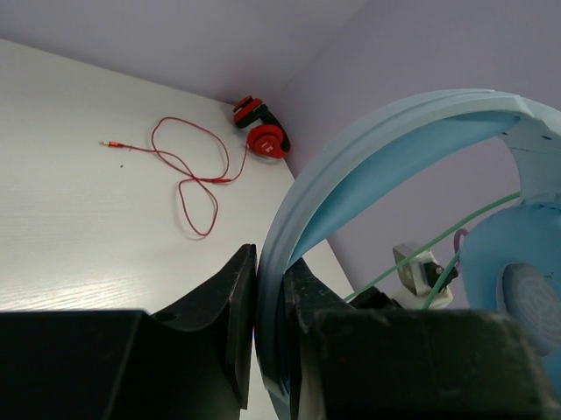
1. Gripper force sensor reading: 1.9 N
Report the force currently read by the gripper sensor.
1.9 N
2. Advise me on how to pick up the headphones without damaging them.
Grip the headband gently, don't pull the cable
3. Is the point at (x=91, y=61) set back farther from the camera than the spot at (x=79, y=219)?
Yes.
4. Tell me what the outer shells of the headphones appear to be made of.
Probably plastic
5. Okay, the point at (x=10, y=117) versus the point at (x=458, y=125): which one's closer to the camera?
The point at (x=458, y=125).
6. Is the point at (x=193, y=64) less than 300 millimetres out from the lens?
No.
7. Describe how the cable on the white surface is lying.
It is lying loosely in loops, not neatly coiled.
8. Which sits in front relative to the camera, the point at (x=152, y=385) or the point at (x=350, y=123)?
The point at (x=152, y=385).
